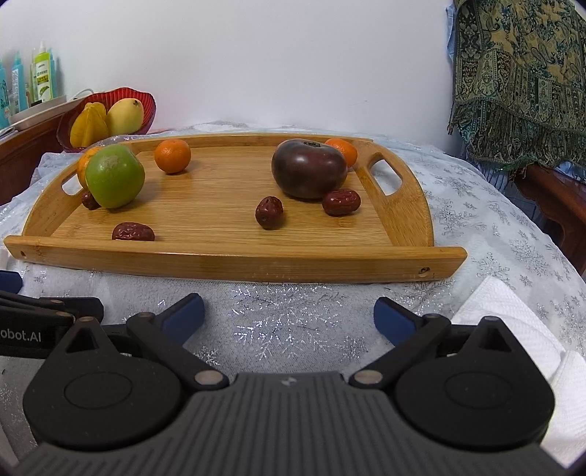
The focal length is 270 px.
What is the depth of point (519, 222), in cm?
26.8
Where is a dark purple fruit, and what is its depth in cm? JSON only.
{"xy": [308, 169], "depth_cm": 21.2}
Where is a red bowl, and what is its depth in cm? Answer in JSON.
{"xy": [108, 98], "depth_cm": 47.2}
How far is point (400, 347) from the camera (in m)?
0.07
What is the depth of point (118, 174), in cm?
19.2
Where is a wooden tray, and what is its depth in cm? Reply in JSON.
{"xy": [200, 212], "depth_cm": 21.7}
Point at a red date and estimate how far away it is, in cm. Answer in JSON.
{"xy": [340, 202], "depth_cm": 20.8}
